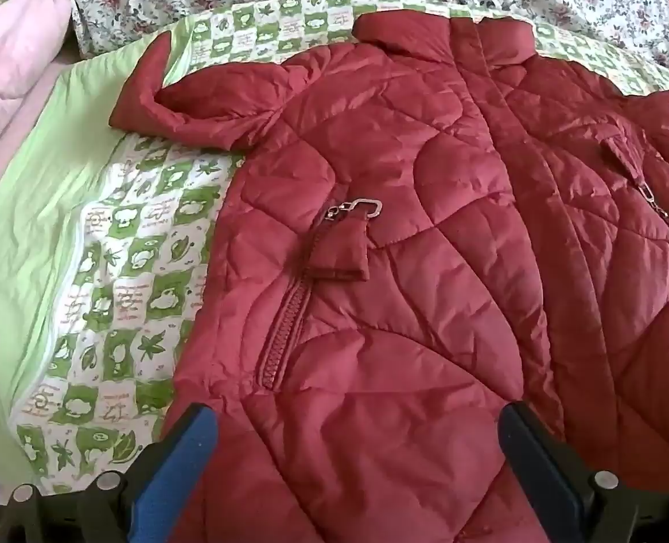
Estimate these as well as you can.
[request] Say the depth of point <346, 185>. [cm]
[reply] 26.6
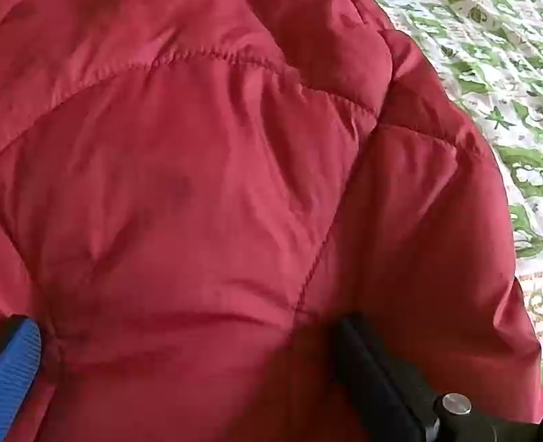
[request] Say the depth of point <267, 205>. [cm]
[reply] 11.1
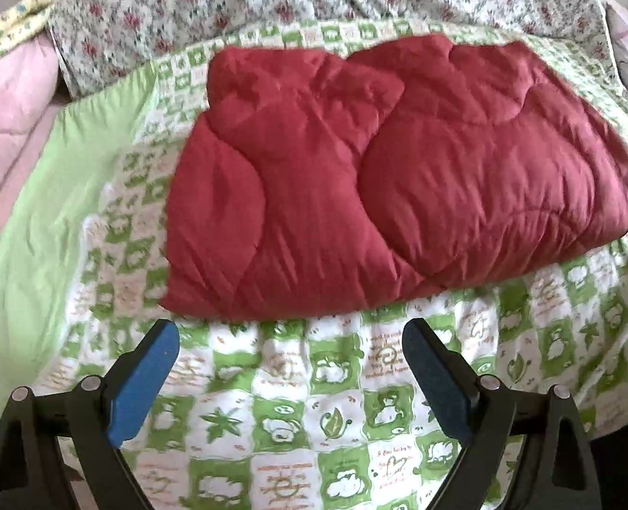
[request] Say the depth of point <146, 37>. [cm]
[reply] 42.1
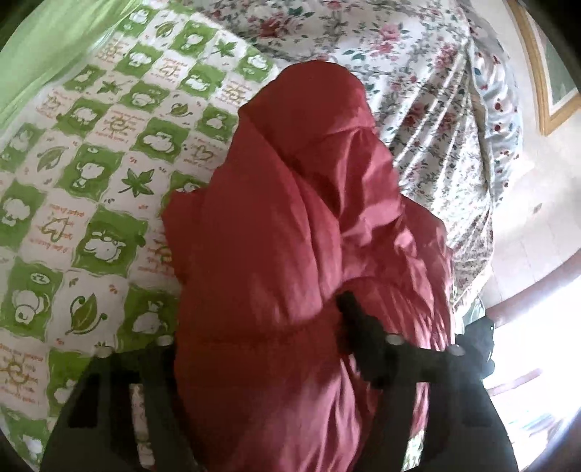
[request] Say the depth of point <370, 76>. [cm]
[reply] 21.7
